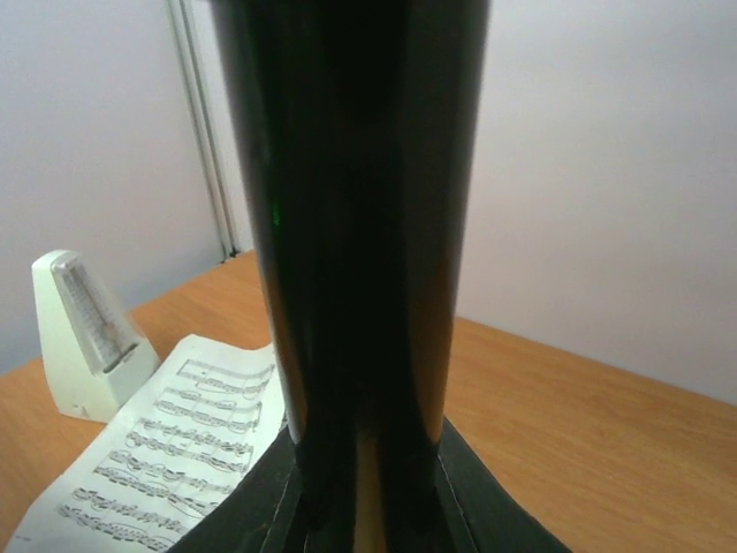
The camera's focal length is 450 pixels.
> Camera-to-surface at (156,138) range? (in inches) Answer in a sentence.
I'd say 30.9 inches.
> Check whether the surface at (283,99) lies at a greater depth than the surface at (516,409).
No.
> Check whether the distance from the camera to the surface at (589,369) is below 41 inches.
Yes.
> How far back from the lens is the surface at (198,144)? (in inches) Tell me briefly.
33.5 inches from the camera.
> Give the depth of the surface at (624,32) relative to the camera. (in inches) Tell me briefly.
Looks like 16.5 inches.
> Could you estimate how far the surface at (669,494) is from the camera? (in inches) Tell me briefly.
16.3 inches or so.
